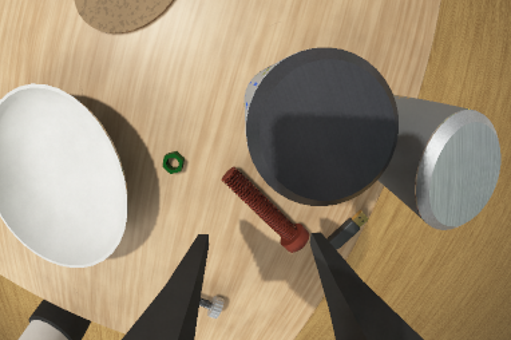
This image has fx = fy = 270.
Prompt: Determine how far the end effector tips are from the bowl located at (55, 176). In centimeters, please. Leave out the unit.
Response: 20.5

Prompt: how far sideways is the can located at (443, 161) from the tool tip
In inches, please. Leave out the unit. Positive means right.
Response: +2.5

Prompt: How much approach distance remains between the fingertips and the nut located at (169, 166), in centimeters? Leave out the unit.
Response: 6.2

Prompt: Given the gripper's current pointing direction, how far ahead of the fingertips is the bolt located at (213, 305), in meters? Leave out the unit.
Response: 0.050

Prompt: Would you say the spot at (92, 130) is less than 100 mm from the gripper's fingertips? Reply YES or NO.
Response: NO

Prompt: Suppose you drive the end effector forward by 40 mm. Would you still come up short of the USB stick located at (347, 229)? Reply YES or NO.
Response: YES

